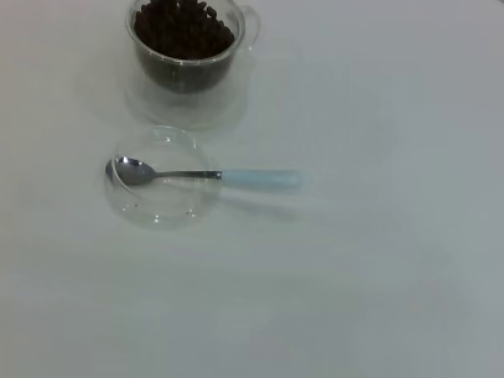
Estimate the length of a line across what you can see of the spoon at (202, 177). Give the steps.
Real span ~ 14.8 cm
Edges: (105, 169), (299, 185)
Span in pixels = sqrt((299 - 105)**2 + (185 - 169)**2) = 195 px
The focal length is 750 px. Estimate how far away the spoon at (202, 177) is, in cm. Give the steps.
Distance from the camera = focal length * real span / span in pixels = 750 * 14.8 / 195 = 56.9 cm
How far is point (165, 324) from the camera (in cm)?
51.1
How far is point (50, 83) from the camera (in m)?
0.612
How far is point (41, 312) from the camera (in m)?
0.505
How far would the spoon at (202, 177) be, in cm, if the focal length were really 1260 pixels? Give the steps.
Distance from the camera = focal length * real span / span in pixels = 1260 * 14.8 / 195 = 95.6 cm
